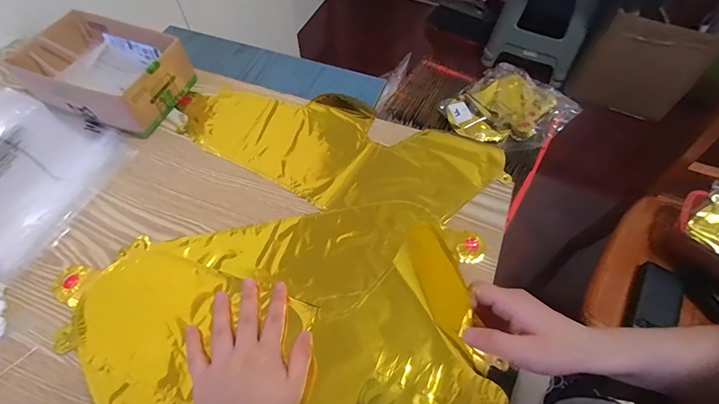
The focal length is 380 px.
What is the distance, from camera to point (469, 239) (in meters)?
0.416

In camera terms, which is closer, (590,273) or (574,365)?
(574,365)

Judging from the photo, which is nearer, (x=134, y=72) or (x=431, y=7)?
(x=134, y=72)

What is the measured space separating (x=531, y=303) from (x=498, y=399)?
8.6 centimetres

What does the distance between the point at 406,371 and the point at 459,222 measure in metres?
0.174

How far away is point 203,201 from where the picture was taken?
0.448 m

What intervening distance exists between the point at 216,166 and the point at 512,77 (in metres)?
0.697

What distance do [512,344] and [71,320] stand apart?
0.414 metres

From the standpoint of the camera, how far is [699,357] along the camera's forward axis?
31.0 centimetres

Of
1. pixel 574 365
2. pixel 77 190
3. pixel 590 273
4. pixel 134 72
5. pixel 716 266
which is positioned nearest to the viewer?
pixel 574 365

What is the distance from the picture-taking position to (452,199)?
449 millimetres

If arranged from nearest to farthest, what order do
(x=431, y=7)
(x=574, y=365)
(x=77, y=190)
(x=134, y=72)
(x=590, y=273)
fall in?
(x=574, y=365)
(x=77, y=190)
(x=134, y=72)
(x=590, y=273)
(x=431, y=7)

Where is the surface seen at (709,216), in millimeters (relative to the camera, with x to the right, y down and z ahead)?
(734, 30, 790)

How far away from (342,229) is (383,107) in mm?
483

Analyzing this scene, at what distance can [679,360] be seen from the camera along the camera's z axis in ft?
1.011

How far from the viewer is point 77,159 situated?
1.578 ft

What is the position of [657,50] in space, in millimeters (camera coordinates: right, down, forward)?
(1131, -576, 1430)

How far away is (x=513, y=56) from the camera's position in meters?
1.696

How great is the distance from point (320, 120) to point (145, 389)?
1.178 ft

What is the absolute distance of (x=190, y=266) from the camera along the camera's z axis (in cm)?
39.9

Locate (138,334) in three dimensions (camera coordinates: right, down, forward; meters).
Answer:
(-0.212, 0.127, 0.361)

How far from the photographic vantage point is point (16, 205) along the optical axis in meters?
0.446

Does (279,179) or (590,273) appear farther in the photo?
(590,273)
